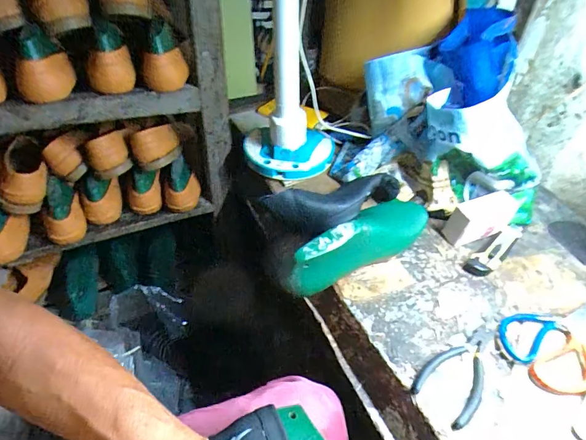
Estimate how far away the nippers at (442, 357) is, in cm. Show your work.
Edge pixels: (486, 326), (453, 430)
True size ≈ 13.2 cm
Size in pixels = √((486 - 453)² + (430 - 326)²) = 109 px
Focal length ≈ 380 px
Depth = focal length × true size / size in pixels = 380 × 13.2 / 109 = 46.0 cm
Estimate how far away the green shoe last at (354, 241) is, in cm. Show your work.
Edge pixels: (280, 282), (425, 210)
True size ≈ 24.3 cm
Size in pixels = √((425 - 280)² + (282 - 210)²) = 162 px
Depth = focal length × true size / size in pixels = 380 × 24.3 / 162 = 57.0 cm
